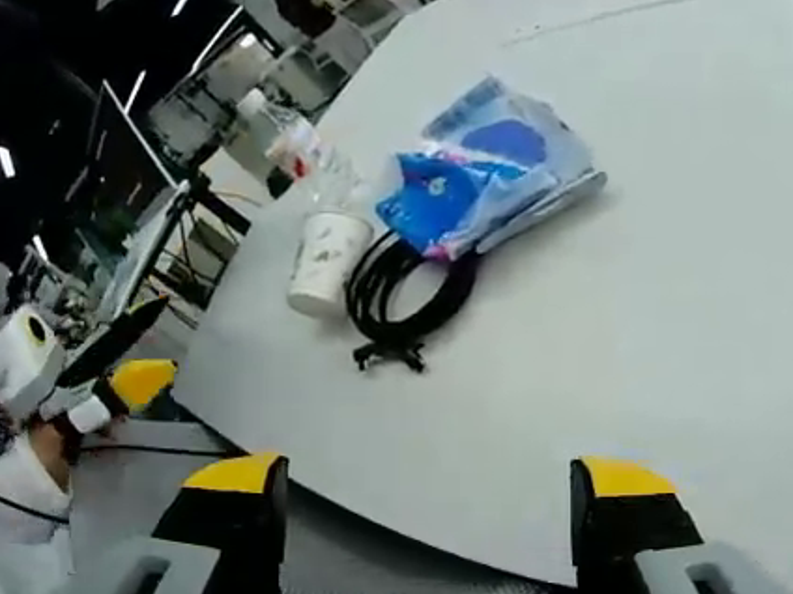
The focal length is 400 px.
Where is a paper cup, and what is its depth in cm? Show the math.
Pixel: (337, 236)
Endpoints: (315, 317), (343, 214)
Apparent size = sqrt((343 - 315)^2 + (317 - 214)^2) = 107 px
True size ≈ 9.1 cm
Distance = focal length * true size / apparent size = 400 * 9.1 / 107 = 34.0 cm
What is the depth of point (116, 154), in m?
0.550
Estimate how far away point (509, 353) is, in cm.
22.8
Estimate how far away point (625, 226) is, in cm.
22.5
